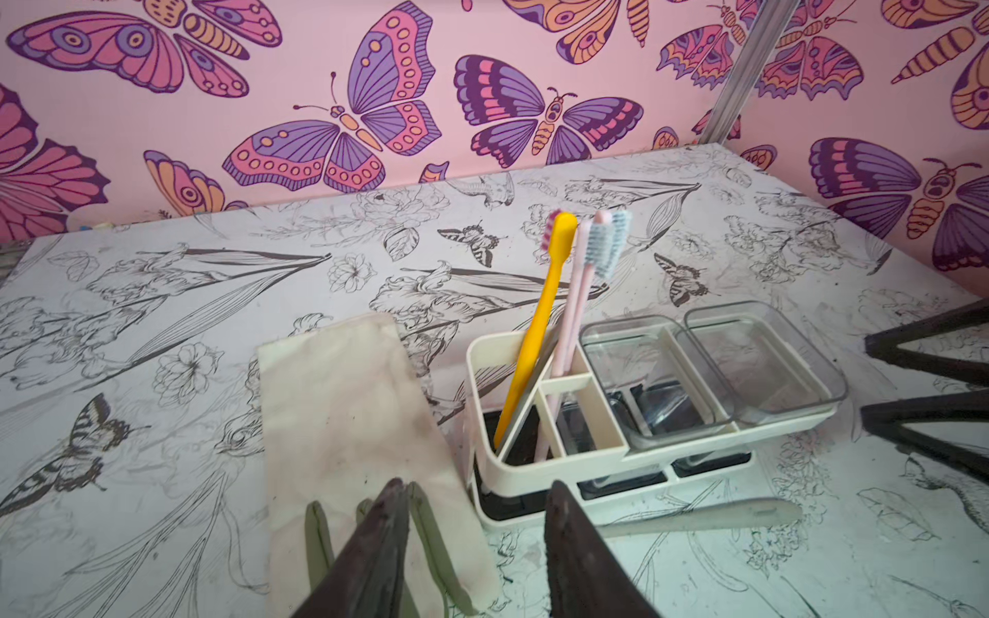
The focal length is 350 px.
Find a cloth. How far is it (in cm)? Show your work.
Location: (352, 432)
Edge pixels: (266, 468), (452, 460)
Apparent size = √((452 - 266)² + (468 - 460)²) = 186 px
True size ≈ 13.7 cm
Distance = focal length × true size / apparent size = 350 × 13.7 / 186 = 25.8 cm
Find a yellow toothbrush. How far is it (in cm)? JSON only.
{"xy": [564, 224], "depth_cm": 17.4}
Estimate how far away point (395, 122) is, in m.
0.510
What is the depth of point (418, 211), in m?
0.496
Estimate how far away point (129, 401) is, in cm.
29.0
